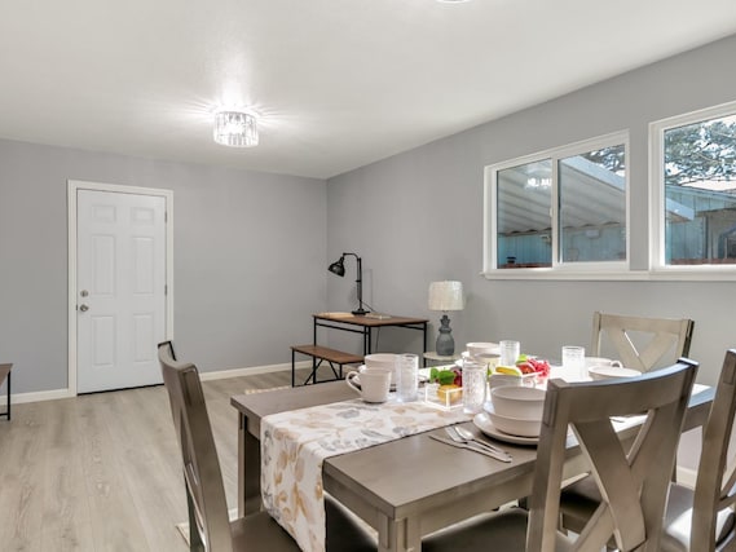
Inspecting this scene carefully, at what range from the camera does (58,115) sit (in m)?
3.58

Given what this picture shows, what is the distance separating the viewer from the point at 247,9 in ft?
7.02

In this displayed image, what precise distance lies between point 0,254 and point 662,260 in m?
5.15

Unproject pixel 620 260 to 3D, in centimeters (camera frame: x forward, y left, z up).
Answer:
(296, -158, 10)

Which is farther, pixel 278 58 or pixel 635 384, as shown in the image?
pixel 278 58

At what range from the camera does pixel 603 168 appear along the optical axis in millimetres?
3048

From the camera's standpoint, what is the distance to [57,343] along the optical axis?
4450 millimetres

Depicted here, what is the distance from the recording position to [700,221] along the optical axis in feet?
8.51

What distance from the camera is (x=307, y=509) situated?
1.10 m

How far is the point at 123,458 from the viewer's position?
303cm

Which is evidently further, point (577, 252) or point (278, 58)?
point (577, 252)

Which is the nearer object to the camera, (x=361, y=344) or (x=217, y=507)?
(x=217, y=507)

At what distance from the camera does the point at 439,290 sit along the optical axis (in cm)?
375

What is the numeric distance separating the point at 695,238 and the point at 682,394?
205 cm

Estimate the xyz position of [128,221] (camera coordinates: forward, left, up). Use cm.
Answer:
(476, 239, 54)

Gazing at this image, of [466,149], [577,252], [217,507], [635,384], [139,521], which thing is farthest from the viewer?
[466,149]

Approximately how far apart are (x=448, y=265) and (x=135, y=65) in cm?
270

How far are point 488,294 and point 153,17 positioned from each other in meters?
2.81

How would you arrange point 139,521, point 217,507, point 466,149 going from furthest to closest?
point 466,149 → point 139,521 → point 217,507

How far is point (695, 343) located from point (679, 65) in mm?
1513

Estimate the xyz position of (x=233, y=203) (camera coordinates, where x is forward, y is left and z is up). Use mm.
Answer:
(5359, 1515, 817)

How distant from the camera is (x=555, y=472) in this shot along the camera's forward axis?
832 mm

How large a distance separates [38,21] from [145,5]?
1.93 feet
